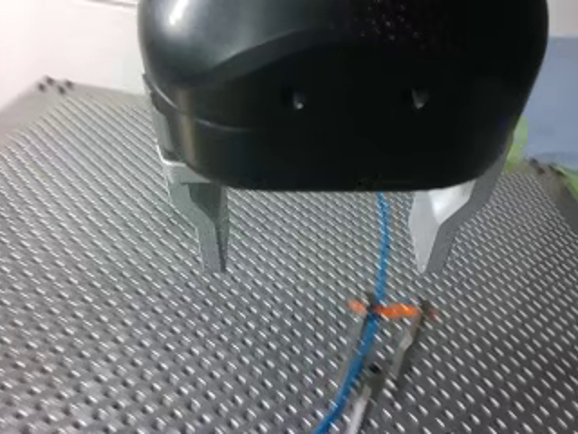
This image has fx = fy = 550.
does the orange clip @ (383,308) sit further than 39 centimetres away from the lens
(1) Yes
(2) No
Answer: (1) Yes
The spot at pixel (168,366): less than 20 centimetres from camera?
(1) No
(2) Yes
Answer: (1) No
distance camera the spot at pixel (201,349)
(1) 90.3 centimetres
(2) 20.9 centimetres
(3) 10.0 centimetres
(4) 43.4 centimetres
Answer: (4) 43.4 centimetres
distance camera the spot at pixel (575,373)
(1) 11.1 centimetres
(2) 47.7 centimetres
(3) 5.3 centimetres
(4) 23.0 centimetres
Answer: (2) 47.7 centimetres
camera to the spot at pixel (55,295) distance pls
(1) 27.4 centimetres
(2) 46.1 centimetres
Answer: (2) 46.1 centimetres
